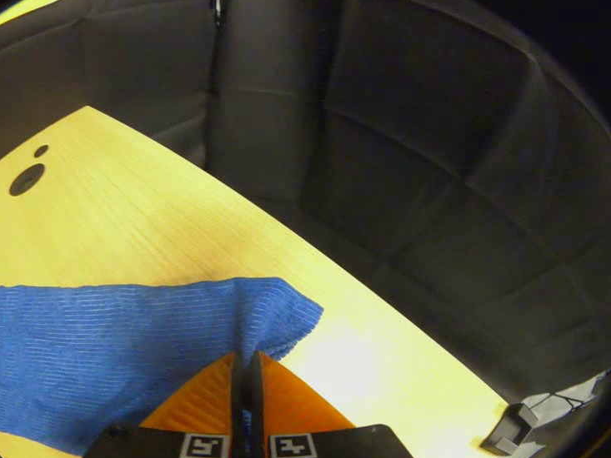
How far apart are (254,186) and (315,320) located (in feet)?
2.206

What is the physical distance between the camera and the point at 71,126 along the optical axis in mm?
245

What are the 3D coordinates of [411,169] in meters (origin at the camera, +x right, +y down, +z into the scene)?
(0.238, -0.151, 0.547)

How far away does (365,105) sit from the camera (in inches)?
19.89

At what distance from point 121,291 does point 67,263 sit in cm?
5.8

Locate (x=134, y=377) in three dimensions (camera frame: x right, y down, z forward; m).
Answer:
(-0.091, 0.094, 0.104)

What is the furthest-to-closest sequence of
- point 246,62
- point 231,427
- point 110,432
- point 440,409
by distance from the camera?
1. point 246,62
2. point 440,409
3. point 231,427
4. point 110,432

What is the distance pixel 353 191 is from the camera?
0.670 m

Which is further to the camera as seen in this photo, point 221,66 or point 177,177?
point 221,66

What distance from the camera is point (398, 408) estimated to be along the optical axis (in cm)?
13.3

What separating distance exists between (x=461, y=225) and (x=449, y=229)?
3.5 cm

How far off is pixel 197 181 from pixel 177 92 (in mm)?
432

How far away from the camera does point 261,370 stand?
0.108 m

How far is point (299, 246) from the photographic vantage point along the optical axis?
188 millimetres

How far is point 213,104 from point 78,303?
0.600 meters

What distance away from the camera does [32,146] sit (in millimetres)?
209

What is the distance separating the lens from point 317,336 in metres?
0.154

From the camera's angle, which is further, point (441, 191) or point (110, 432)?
point (441, 191)

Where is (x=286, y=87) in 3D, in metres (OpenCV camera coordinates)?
(-0.021, -0.362, 0.525)

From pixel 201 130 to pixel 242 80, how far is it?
20.9 cm

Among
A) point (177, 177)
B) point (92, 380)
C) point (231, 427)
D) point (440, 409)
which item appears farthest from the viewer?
point (177, 177)

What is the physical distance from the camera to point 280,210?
822 mm

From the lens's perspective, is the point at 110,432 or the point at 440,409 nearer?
the point at 110,432
